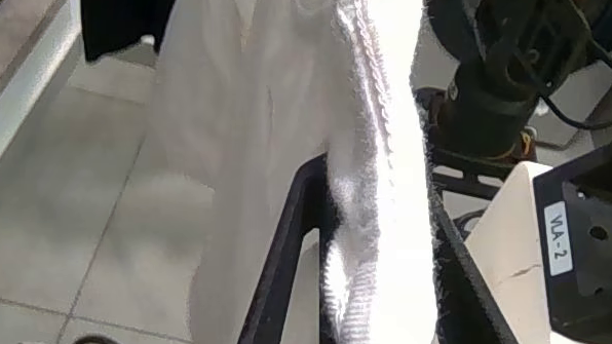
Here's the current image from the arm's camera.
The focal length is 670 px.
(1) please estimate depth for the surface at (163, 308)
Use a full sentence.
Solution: The estimated depth of the surface at (163, 308) from the camera is 1.23 meters.
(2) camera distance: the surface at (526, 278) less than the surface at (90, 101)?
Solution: Yes
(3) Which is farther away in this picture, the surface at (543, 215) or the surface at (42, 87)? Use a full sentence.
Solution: Depth comparison of the surface at (543, 215) and the surface at (42, 87): the farther is the surface at (42, 87).
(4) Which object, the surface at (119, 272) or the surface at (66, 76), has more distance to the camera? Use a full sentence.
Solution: Of the two, the surface at (119, 272) and the surface at (66, 76), the farther is the surface at (66, 76).
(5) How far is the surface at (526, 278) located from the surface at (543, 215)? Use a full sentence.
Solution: The estimated distance from the surface at (543, 215) to the surface at (526, 278) is 0.03 meters.
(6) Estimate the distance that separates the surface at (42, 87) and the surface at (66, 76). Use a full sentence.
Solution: The vector from the surface at (42, 87) to the surface at (66, 76) has a length of 0.14 meters.
